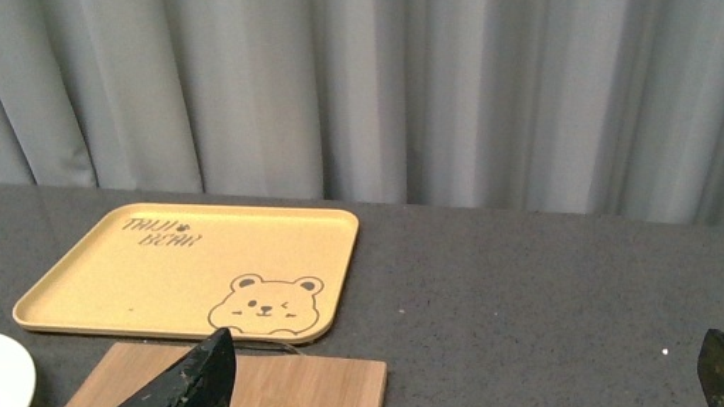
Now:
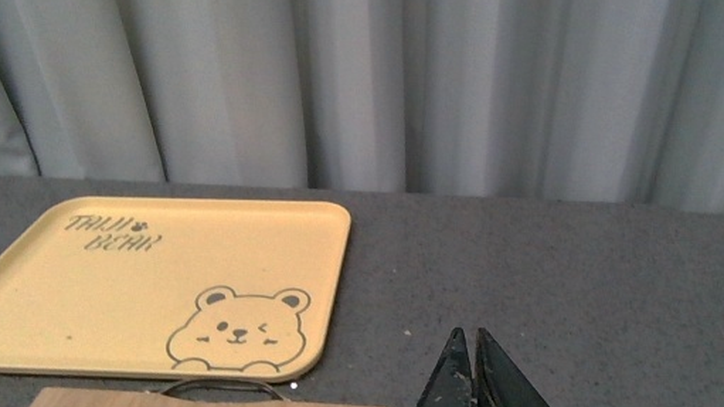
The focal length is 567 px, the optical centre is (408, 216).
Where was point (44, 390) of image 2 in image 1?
[115, 345]
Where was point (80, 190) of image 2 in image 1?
[132, 199]
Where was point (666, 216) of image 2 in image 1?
[628, 224]
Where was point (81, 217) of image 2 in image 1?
[135, 220]
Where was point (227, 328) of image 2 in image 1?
[256, 305]
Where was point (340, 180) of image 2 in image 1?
[351, 192]
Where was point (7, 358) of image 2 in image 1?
[83, 323]
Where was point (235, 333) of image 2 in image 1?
[263, 309]
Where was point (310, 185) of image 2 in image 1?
[325, 196]
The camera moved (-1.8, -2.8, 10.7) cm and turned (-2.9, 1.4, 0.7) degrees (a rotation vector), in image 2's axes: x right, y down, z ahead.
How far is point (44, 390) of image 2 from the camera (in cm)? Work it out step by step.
Same point in image 1: (115, 345)
Lens distortion: small
Without the rotation = (115, 345) rotated by (2.9, -1.4, -0.7) degrees = (102, 320)
Shift in y = 320 - 390 = -70 px
Pixels from centre = 320 - 216 = 104 px
Depth = (focal length × move down - pixels from centre × move ahead) / shift = (567 × (-2.8) - 104 × 10.7) / (-70) = (-1587.6 - 1112.8) / (-70) = -2700.4 / (-70) = 38.6 cm
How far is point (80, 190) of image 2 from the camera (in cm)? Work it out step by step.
Same point in image 1: (132, 199)
Lens distortion: small
Without the rotation = (132, 199) rotated by (2.9, -1.4, -0.7) degrees = (114, 173)
Shift in x = 114 - 80 = 34 px
Pixels from centre = 114 - 408 = -294 px
Depth = (focal length × move right - pixels from centre × move ahead) / shift = (567 × (-1.8) - (-294) × 10.7) / 34 = (-1020.6 - (-3145.8)) / 34 = 2125.2 / 34 = 62.5 cm
